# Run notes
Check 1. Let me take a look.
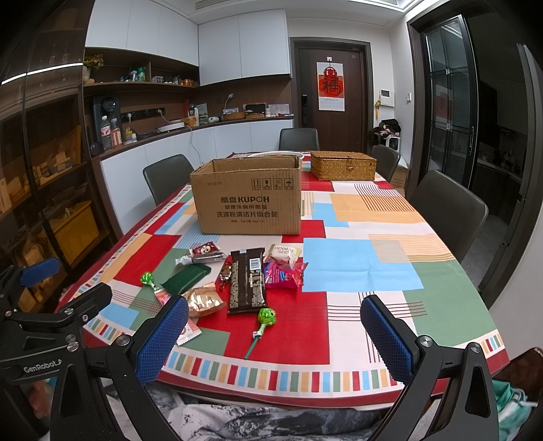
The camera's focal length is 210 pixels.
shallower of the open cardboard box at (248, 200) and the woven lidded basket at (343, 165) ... The open cardboard box
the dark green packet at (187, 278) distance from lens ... 34cm
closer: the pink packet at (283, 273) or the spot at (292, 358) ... The spot at (292, 358)
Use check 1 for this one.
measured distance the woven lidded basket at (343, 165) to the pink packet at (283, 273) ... 59cm
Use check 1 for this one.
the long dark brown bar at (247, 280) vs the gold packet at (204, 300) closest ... The gold packet
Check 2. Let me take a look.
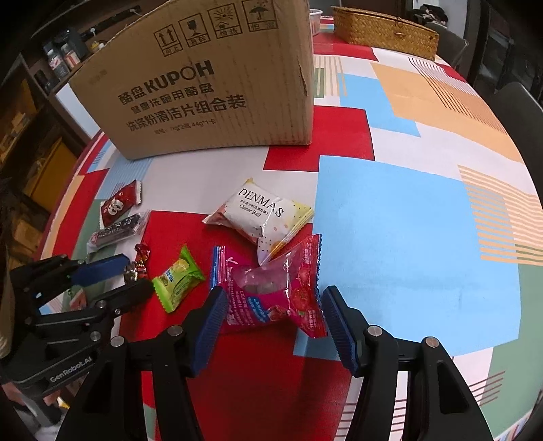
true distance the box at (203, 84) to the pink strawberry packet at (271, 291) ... 15cm
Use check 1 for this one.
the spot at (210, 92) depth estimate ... 207cm
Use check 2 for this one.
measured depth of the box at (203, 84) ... 12cm
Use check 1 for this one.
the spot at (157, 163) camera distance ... 98cm
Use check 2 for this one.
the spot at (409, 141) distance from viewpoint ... 16cm
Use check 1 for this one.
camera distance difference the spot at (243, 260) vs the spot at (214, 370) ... 14cm
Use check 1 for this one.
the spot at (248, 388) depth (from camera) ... 19cm
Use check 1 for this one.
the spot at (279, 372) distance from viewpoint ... 21cm
